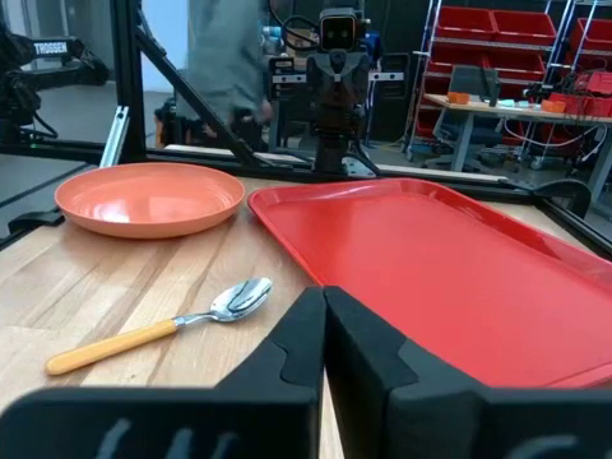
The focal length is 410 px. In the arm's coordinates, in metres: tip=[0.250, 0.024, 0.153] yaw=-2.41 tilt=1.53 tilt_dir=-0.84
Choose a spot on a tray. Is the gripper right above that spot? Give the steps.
Tray: pixel (539, 318)
Where the gripper would land: below the image
Error right in the image: about 0.248 m
Error up in the image: about 0.238 m
Image right, in the arm's axes = (cos(yaw), sin(yaw)) = (cos(-2.41), sin(-2.41)) = (-0.744, -0.668)
Image up, in the arm's axes = (-sin(yaw), cos(yaw)) = (0.668, -0.744)
Move = error right * image right + error up * image up = 0.248 * (-0.744, -0.668) + 0.238 * (0.668, -0.744) = (-0.026, -0.343) m
New position = tip + move = (0.250, 0.024) + (-0.026, -0.343) = (0.224, -0.319) m
Length of the move = sqrt((-0.026)^2 + (-0.343)^2) = 0.344 m
Lined up (within 0.02 m)? 0.344 >= 0.02, so no
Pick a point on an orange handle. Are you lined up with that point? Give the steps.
Orange handle: pixel (69, 361)
Where the gripper would land: below the image
Error right in the image: about -0.153 m
Error up in the image: about 0.138 m
Image right, in the arm's axes = (cos(yaw), sin(yaw)) = (cos(-2.41), sin(-2.41)) = (-0.744, -0.668)
Image up, in the arm's axes = (-sin(yaw), cos(yaw)) = (0.668, -0.744)
Move = error right * image right + error up * image up = -0.153 * (-0.744, -0.668) + 0.138 * (0.668, -0.744) = (0.206, 0.000) m
New position = tip + move = (0.250, 0.024) + (0.206, 0.000) = (0.456, 0.024) m
Length of the move = sqrt(0.206^2 + 0.000^2) = 0.206 m
Lined up (within 0.02 m)? 0.206 >= 0.02, so no
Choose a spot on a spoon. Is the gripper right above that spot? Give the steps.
Spoon: pixel (242, 297)
Where the gripper would land: below the image
Error right in the image: about -0.037 m
Error up in the image: about 0.222 m
Image right, in the arm's axes = (cos(yaw), sin(yaw)) = (cos(-2.41), sin(-2.41)) = (-0.744, -0.668)
Image up, in the arm's axes = (-sin(yaw), cos(yaw)) = (0.668, -0.744)
Move = error right * image right + error up * image up = -0.037 * (-0.744, -0.668) + 0.222 * (0.668, -0.744) = (0.176, -0.140) m
New position = tip + move = (0.250, 0.024) + (0.176, -0.140) = (0.426, -0.116) m
Length of the move = sqrt(0.176^2 + (-0.140)^2) = 0.225 m
Lined up (within 0.02 m)? 0.225 >= 0.02, so no
